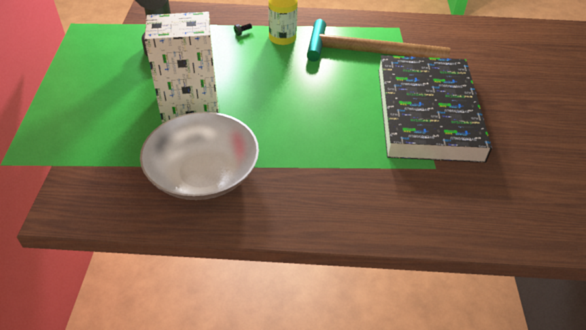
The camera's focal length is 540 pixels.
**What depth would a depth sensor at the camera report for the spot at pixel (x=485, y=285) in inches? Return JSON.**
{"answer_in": 58.8}

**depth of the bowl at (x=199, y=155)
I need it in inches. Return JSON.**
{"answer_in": 34.0}

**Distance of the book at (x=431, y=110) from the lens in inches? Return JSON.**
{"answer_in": 35.6}

